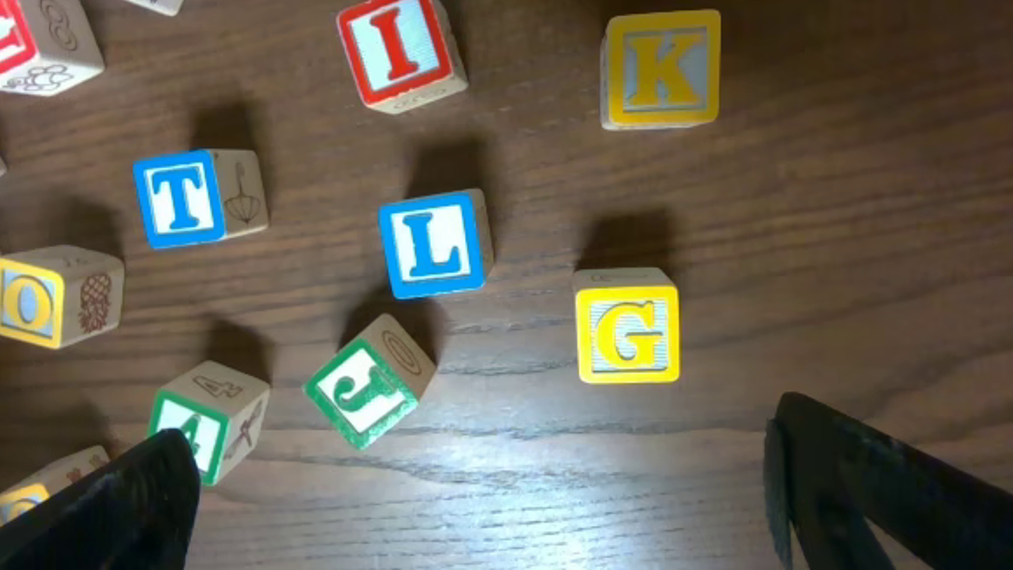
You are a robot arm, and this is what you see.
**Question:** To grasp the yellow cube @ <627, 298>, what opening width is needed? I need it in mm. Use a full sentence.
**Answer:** The real-world width of the yellow cube @ <627, 298> is close to 30 mm.

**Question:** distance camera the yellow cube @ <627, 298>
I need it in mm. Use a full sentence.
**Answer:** From the viewpoint of this photo, the yellow cube @ <627, 298> is 170 mm away.

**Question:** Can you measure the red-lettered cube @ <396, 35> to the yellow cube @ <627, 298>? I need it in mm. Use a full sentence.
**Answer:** The yellow cube @ <627, 298> lies at a distance from the red-lettered cube @ <396, 35> of about 104 mm.

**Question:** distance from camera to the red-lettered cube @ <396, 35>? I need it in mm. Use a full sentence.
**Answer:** The picture puts the red-lettered cube @ <396, 35> at a depth of 169 mm.

